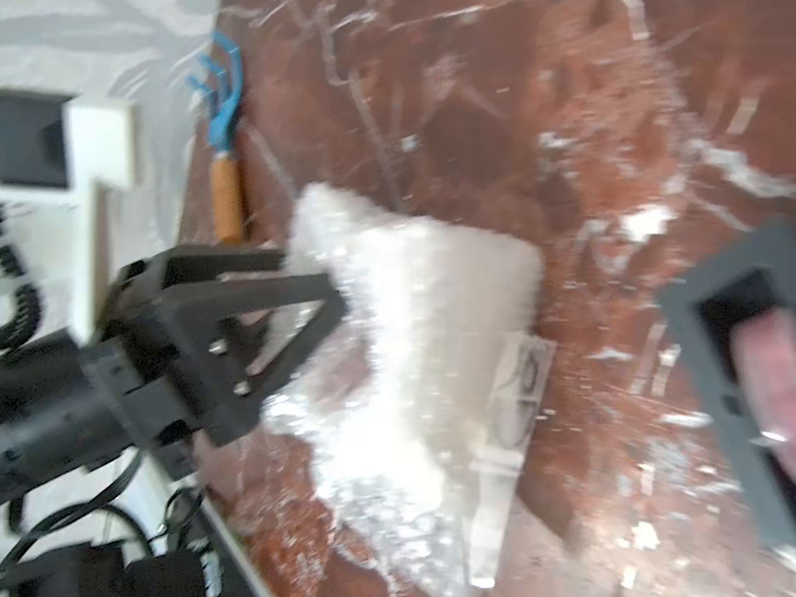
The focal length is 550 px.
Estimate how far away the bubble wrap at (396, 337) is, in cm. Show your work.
Real span ~ 12.1 cm
Edges: (352, 527), (424, 218)
Apparent span = sqrt((424 - 352)**2 + (527 - 218)**2) = 317 px
Depth = focal length * real span / apparent span = 550 * 12.1 / 317 = 21.0 cm
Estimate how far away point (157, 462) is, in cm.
22.6
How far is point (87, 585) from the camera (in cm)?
40.4
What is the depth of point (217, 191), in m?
0.50
